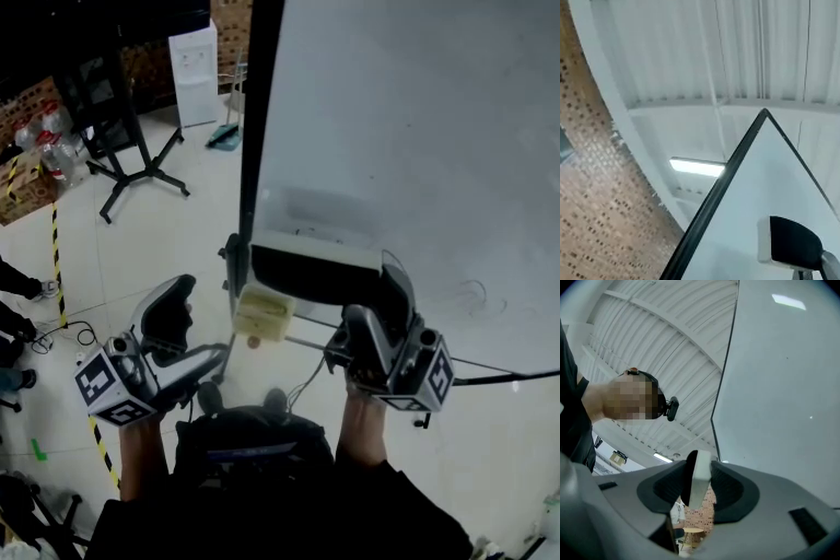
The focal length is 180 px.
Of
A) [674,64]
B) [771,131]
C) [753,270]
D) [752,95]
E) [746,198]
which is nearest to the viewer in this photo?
[753,270]

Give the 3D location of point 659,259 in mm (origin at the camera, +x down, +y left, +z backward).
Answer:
(2000, 847, -2776)

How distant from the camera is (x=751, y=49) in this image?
150.6 centimetres

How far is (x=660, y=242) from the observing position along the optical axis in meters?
2.849

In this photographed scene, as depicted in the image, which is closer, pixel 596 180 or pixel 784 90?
pixel 784 90

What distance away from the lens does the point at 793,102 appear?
1498 mm

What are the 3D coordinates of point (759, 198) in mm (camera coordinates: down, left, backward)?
(107, -108, -306)

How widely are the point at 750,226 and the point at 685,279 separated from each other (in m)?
0.140

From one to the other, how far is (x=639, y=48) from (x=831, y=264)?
95.67 inches

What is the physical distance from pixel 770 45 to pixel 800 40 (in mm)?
239

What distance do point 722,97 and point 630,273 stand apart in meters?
2.715

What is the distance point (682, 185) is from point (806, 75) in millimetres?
2596

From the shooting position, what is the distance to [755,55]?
1.515 meters

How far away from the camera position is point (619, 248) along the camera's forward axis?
2.213 meters

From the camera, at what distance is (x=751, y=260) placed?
0.749 feet

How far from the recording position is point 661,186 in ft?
9.779

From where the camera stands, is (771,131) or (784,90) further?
(784,90)

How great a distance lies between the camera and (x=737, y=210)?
264 millimetres

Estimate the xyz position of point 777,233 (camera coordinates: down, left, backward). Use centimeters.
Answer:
(9.0, -7.3, -14.7)

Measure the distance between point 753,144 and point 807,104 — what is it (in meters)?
1.354

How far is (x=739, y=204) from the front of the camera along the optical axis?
27.2 cm

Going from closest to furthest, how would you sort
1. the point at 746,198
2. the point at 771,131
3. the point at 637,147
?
the point at 746,198 → the point at 771,131 → the point at 637,147

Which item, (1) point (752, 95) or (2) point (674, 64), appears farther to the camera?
(2) point (674, 64)
